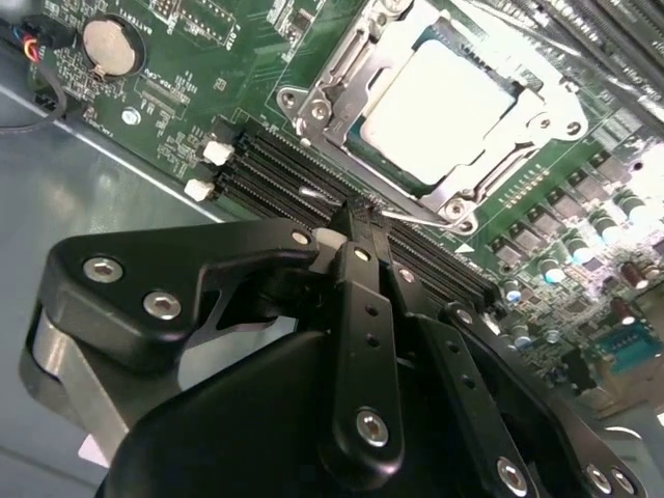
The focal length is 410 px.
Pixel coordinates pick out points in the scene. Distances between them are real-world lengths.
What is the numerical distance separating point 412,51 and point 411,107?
19 mm

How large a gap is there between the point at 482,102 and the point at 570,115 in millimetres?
34

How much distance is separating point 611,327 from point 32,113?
28.6 cm

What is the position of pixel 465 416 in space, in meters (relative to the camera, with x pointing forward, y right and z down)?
(0.073, 0.024, 0.030)

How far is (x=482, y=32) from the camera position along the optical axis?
138 millimetres

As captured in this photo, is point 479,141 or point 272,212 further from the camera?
point 272,212

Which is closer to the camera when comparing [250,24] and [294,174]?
[250,24]

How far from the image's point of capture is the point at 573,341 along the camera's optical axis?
21.6 cm

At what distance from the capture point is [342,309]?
8.8 centimetres

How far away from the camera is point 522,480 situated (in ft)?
0.212

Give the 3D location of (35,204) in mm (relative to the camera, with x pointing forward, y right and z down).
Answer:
(179, -129, -19)

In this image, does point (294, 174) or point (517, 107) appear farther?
point (294, 174)

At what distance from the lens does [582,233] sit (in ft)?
0.585

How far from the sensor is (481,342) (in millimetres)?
109

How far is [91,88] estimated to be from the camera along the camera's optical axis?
0.559 feet

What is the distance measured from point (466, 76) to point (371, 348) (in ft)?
0.354

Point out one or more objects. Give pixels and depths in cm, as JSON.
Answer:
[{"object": "thin locking lever", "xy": [416, 220], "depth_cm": 18.4}, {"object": "cpu cover", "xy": [322, 78], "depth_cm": 15.1}]

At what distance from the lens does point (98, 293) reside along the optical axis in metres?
0.065
